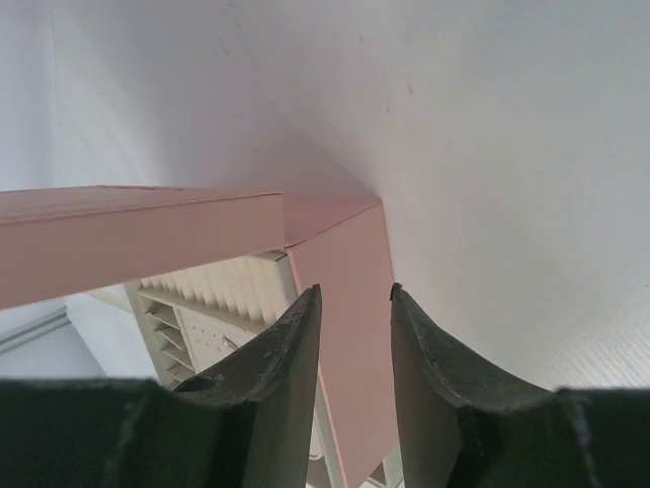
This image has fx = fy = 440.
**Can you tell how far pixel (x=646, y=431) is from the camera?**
3.0cm

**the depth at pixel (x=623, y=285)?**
18.8cm

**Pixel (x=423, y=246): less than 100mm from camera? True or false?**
false

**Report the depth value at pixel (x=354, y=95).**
25.3cm

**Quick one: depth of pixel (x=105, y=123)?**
50.0cm

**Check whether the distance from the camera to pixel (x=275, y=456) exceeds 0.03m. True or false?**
true

